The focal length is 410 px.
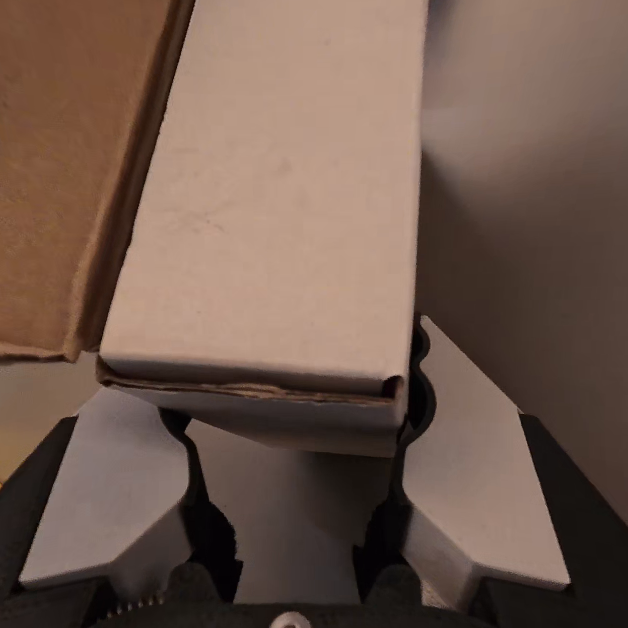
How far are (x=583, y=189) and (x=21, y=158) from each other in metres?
0.176

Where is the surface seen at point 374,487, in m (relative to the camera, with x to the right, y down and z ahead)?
(0.023, 0.067, 0.148)

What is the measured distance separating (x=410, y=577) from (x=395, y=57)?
8.9 centimetres

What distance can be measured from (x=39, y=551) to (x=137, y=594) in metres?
0.017

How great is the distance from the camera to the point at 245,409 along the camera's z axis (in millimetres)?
72

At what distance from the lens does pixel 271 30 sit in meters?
0.087

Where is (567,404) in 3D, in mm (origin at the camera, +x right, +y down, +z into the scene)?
(83, 31, 133)

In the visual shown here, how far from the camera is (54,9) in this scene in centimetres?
8.3

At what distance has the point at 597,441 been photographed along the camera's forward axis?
125 mm

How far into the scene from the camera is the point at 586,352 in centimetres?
13.7

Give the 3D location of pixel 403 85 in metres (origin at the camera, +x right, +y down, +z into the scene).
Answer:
(0.016, -0.040, 0.079)

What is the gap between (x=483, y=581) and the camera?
0.057 meters

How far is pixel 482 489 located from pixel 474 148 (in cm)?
16.3

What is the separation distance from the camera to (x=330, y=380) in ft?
0.193

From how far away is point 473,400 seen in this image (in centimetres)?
9.3

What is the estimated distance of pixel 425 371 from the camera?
103 mm
